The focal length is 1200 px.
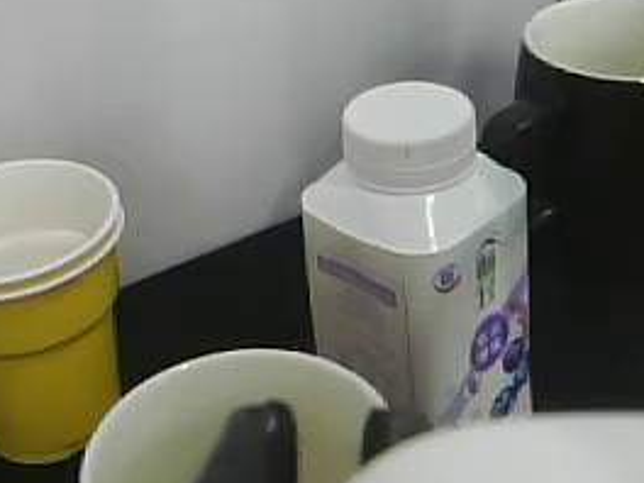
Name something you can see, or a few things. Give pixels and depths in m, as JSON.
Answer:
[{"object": "yellow cup", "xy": [20, 293], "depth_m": 0.346}, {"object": "black mug", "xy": [628, 120], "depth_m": 0.415}]

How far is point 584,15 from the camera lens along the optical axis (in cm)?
46.1

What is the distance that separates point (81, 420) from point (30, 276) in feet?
0.209

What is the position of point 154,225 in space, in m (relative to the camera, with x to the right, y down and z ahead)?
(-0.065, -0.006, 0.466)

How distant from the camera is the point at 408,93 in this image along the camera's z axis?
348mm

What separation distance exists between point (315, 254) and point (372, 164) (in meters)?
0.038

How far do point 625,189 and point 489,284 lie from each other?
10.9 cm

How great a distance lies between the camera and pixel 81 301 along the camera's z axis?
14.29 inches

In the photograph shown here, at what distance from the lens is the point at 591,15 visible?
0.462m

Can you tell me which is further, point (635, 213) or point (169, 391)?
point (635, 213)

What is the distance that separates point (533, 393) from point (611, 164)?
8.7 cm

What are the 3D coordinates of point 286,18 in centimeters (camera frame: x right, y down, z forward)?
(-1.4, -8.6, 46.0)

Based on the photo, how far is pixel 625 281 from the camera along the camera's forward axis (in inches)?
17.63

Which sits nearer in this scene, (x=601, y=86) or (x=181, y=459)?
(x=181, y=459)

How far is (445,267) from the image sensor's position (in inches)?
12.96

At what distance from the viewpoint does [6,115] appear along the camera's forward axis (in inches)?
16.23

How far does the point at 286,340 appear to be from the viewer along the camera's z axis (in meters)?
0.434
